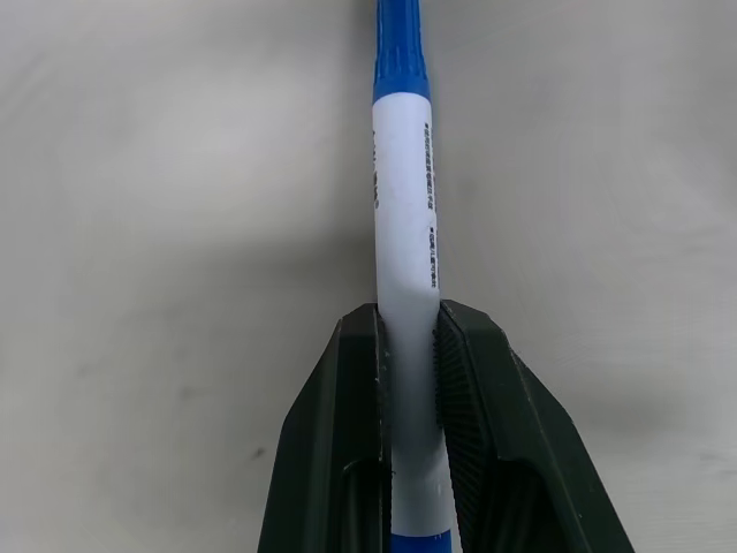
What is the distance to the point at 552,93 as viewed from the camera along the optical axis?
0.366 feet

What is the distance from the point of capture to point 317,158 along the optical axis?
4.55 inches

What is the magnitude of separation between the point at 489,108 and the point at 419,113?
0.093ft

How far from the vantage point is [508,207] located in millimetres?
109

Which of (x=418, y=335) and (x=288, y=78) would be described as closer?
(x=418, y=335)

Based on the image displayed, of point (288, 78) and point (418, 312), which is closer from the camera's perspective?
point (418, 312)

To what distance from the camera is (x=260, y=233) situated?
0.116 m

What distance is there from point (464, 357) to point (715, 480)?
0.081 meters

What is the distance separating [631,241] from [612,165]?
1.9 cm

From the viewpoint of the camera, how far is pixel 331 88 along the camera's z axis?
0.117 meters

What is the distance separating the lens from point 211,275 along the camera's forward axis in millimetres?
116

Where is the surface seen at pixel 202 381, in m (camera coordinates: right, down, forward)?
(-0.041, 0.026, 0.114)

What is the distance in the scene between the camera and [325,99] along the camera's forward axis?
117mm

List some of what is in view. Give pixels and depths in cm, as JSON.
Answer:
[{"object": "blue marker", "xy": [404, 219], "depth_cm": 8.9}]

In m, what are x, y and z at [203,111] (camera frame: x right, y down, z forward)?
(-0.044, -0.044, 0.121)

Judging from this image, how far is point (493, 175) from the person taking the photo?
10.9 centimetres

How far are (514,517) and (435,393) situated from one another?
2.8 cm
